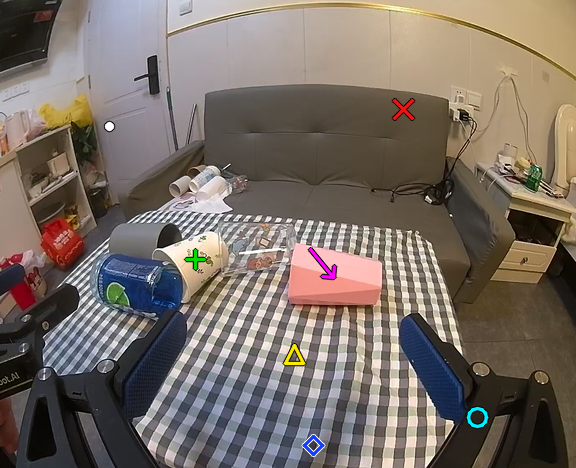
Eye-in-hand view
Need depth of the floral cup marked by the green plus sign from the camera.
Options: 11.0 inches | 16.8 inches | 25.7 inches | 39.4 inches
11.0 inches
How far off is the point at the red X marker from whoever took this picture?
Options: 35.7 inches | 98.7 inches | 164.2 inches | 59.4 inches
35.7 inches
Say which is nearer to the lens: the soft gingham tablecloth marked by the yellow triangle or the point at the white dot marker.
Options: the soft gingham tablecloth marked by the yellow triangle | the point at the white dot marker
the soft gingham tablecloth marked by the yellow triangle
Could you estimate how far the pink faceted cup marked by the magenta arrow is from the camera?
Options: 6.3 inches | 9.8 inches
9.8 inches
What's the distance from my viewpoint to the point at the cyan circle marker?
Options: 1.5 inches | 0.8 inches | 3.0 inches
1.5 inches
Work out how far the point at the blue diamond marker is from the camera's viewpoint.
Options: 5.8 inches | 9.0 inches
5.8 inches
